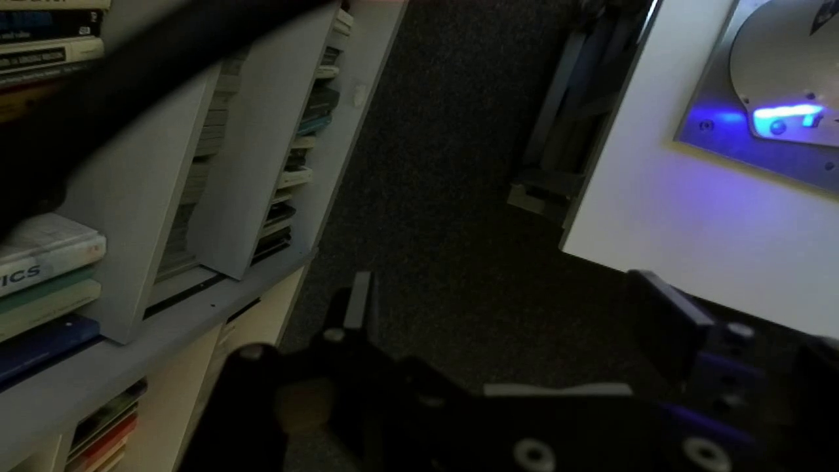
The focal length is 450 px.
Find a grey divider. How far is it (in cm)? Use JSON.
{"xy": [284, 58], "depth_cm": 86.8}
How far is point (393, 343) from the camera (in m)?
1.450
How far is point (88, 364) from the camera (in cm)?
55.8
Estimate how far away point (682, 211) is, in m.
0.559
